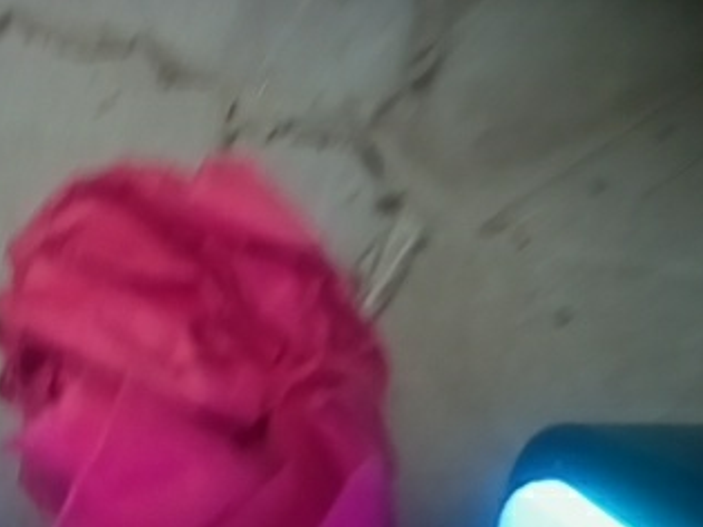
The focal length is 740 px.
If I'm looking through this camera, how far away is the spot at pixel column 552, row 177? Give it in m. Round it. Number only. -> 0.12
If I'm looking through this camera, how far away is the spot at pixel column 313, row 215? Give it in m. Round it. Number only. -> 0.11
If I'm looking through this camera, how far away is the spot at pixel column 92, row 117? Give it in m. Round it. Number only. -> 0.11
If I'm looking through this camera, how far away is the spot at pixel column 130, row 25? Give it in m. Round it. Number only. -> 0.11
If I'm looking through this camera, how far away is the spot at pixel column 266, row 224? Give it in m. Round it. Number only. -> 0.09
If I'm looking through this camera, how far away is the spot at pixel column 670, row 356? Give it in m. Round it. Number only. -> 0.12
